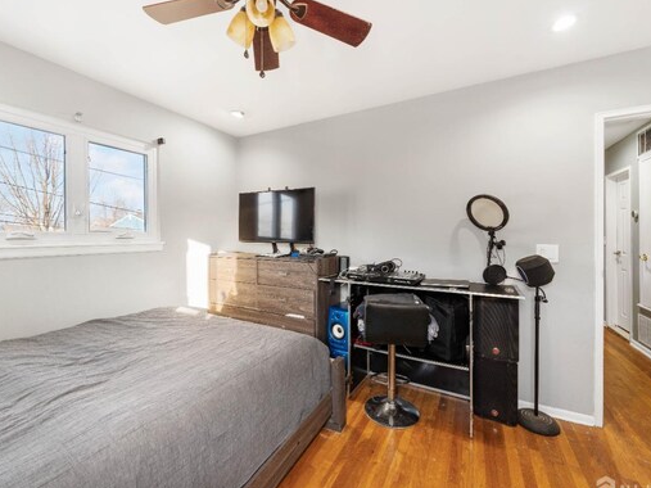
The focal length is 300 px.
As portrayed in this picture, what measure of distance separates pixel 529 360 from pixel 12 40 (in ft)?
13.9

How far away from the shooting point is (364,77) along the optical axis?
93.7 inches

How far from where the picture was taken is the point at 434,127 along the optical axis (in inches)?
105

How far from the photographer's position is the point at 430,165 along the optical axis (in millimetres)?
2677

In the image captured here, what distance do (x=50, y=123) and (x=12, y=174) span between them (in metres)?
0.44

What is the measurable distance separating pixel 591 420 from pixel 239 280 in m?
3.04

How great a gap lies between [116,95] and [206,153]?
96cm

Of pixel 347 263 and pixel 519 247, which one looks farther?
pixel 347 263

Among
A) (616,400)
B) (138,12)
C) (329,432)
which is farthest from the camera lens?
(616,400)

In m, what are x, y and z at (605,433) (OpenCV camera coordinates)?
(1.87, 1.27, 2.03)

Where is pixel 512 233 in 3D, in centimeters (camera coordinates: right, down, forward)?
(147, -9, 237)

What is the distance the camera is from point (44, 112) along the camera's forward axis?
2103mm

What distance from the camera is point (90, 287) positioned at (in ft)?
7.63

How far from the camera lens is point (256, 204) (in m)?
3.25

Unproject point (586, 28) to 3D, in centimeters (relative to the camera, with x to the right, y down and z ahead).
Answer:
(157, -130, 183)

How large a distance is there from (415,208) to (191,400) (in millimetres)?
2268

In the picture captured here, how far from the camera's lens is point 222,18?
5.69ft

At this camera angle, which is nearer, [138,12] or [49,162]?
[138,12]

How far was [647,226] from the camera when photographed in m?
3.21

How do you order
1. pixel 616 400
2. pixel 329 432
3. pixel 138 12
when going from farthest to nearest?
pixel 616 400, pixel 329 432, pixel 138 12

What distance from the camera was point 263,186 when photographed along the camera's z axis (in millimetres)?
3568

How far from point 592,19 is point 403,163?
1.43 meters

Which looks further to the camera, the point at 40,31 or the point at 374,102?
the point at 374,102
